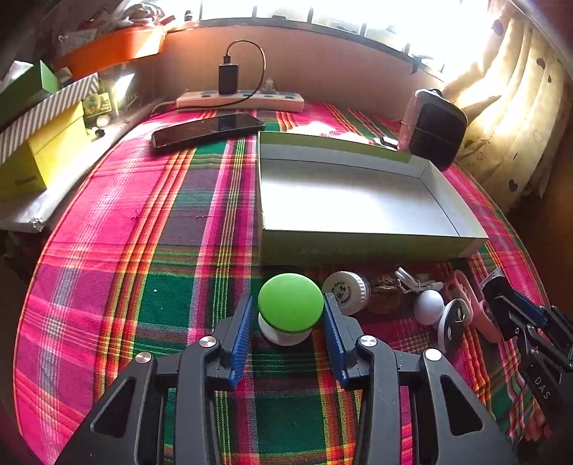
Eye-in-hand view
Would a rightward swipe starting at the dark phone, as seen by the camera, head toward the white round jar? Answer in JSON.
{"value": "yes"}
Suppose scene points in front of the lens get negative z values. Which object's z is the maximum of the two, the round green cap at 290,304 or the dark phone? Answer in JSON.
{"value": "the round green cap"}
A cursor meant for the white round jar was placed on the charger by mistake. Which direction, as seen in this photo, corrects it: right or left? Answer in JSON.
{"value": "right"}
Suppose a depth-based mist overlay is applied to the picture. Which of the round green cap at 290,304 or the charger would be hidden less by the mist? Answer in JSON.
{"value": "the round green cap"}
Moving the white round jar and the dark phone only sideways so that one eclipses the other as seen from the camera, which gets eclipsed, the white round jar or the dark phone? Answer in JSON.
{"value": "the dark phone"}
